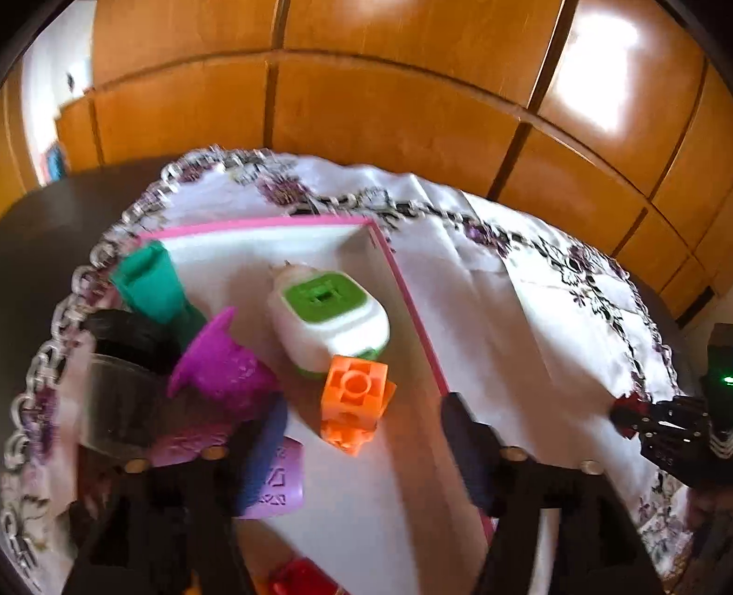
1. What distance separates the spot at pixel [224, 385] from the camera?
0.108m.
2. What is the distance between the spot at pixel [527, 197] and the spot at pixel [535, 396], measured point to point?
0.403m.
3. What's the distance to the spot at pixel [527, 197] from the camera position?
0.443m.
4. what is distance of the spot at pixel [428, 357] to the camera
0.145m.
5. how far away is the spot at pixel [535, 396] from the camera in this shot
0.182m.
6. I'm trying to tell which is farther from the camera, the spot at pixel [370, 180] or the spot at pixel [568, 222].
The spot at pixel [568, 222].
